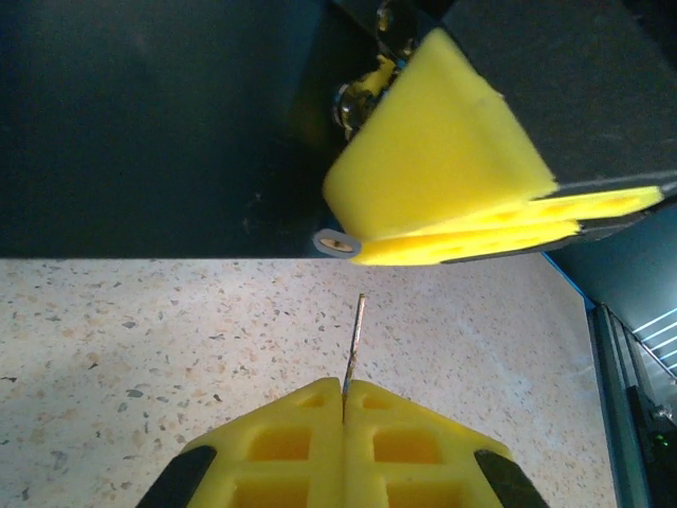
checking depth order, the tin located at [159, 127] or the speckled table located at [127, 339] nearer the camera?
The tin

checking depth order, the spot at [603, 159] or the spot at [328, 100] nearer the camera?
The spot at [603, 159]

Depth of the spot at [273, 148] from the viewer?
8.4 centimeters

Please tell me the depth of the spot at [372, 115] as seen from the camera.
7.9 centimeters

distance camera the spot at [495, 79]
7.0 centimeters

dist the spot at [603, 159] to the tin located at [159, 127]?
7.2 centimeters

Estimate the distance from the camera to the spot at [344, 205].
8.3 centimeters

Find the depth of the spot at [357, 155].
8.0 centimeters

